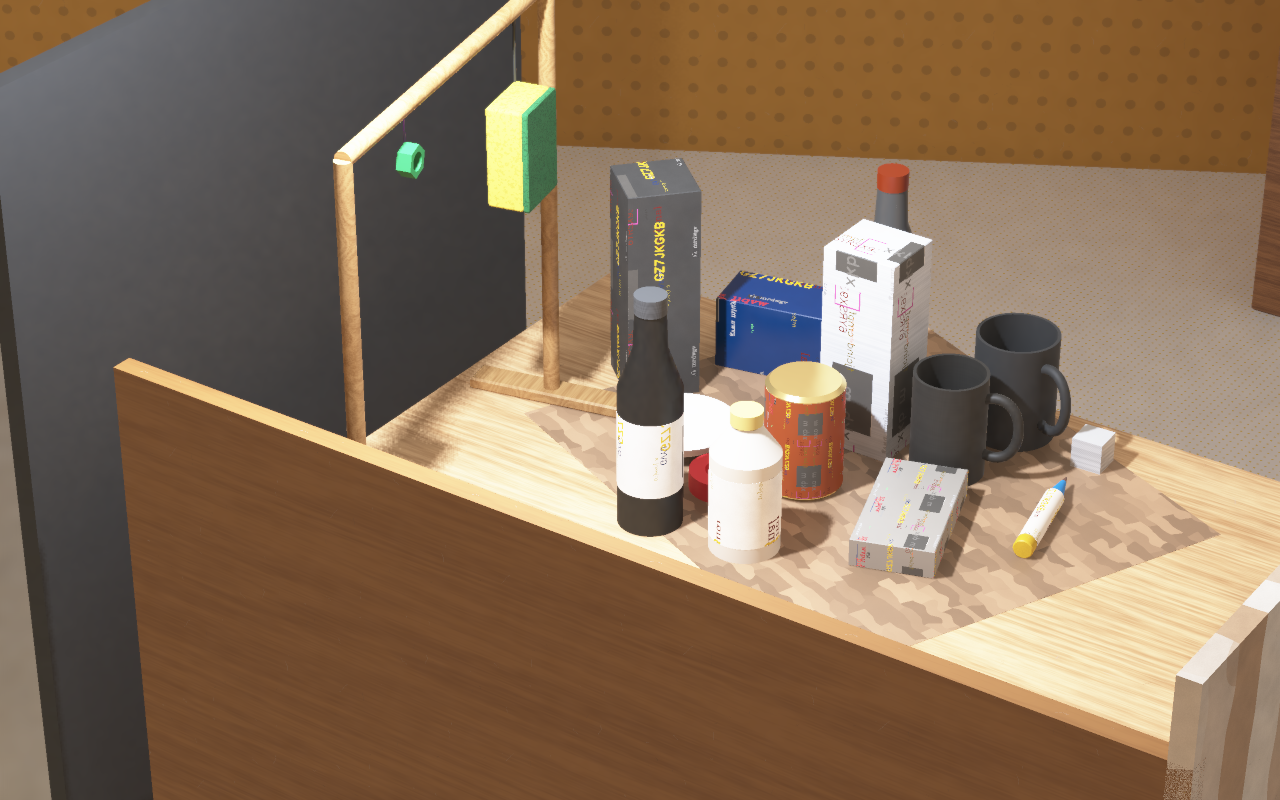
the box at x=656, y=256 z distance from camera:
3.05m.
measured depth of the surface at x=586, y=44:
5.63m.
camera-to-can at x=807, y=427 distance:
2.92m.
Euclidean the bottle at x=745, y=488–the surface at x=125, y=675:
0.65m.
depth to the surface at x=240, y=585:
2.76m.
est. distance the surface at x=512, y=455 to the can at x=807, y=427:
0.29m.
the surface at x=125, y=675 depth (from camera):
3.06m.
